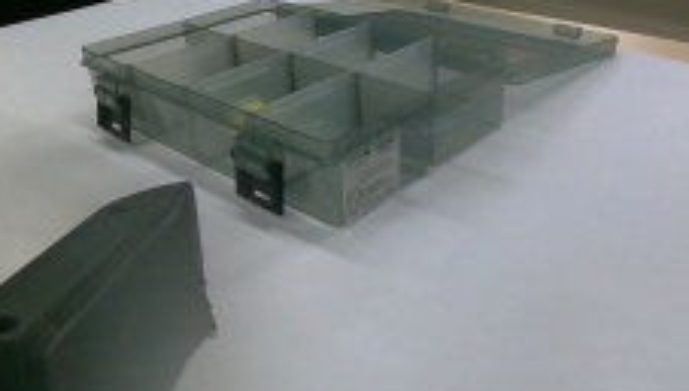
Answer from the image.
In this image, the depth of the spot at <456, 216> is roughly 10.9 inches.
From the viewpoint of this photo, the spot at <508, 256> is 9.9 inches away.
Of the pair the spot at <365, 286> and the spot at <553, 95>, the one farther out is the spot at <553, 95>.
The depth at the spot at <89, 377> is 2.7 inches.
From the lens, the spot at <623, 310> is about 8.6 inches away.
Seen from the camera, the spot at <399, 116> lies at a depth of 10.8 inches.
